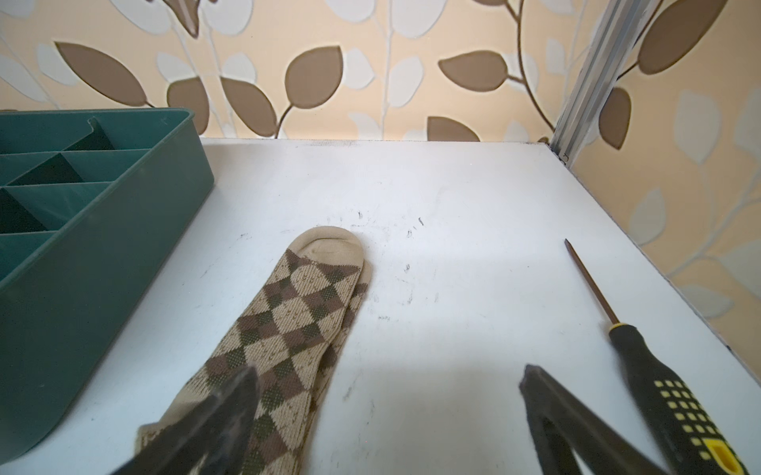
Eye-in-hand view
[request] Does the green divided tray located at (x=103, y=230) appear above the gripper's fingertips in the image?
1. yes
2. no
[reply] 1. yes
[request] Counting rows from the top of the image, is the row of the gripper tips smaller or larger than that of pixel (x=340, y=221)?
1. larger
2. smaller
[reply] 1. larger
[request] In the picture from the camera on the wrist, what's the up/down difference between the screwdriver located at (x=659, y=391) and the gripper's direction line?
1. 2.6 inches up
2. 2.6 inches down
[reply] 2. 2.6 inches down
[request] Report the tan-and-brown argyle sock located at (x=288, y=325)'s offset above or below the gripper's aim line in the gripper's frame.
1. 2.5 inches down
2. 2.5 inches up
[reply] 1. 2.5 inches down
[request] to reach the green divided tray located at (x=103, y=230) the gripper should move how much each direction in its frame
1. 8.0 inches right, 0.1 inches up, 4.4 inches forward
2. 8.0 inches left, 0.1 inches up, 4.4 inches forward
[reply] 2. 8.0 inches left, 0.1 inches up, 4.4 inches forward
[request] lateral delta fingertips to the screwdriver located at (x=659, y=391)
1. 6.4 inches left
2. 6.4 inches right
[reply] 2. 6.4 inches right
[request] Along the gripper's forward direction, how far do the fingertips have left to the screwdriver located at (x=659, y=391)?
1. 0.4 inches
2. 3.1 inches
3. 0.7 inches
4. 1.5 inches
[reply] 4. 1.5 inches
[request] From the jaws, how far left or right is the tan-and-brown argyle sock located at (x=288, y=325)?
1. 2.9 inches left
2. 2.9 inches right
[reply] 1. 2.9 inches left
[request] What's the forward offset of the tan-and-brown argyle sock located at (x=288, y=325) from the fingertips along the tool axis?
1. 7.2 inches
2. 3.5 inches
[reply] 2. 3.5 inches
